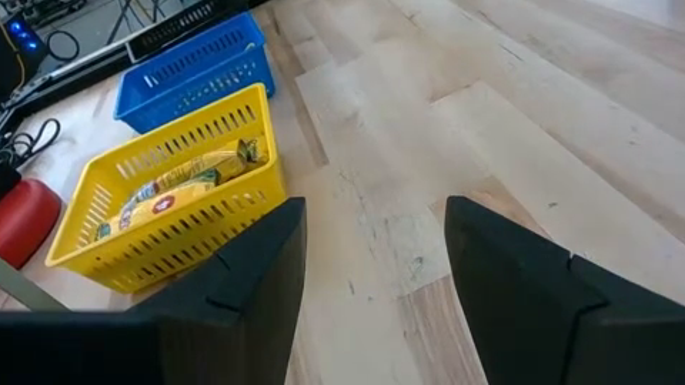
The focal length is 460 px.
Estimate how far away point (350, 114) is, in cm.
38.1
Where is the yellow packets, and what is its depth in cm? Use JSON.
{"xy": [184, 180], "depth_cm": 31.7}
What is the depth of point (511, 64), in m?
0.355
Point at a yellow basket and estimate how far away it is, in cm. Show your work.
Location: (174, 221)
Opposite edges: (46, 259), (278, 148)
Apparent span = √((278 − 46)² + (259 − 148)²) = 257 px
True span ≈ 15.4 cm
Depth = focal length × true span ÷ apparent span = 460 × 15.4 ÷ 257 = 27.6 cm
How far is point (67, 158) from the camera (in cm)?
52.7
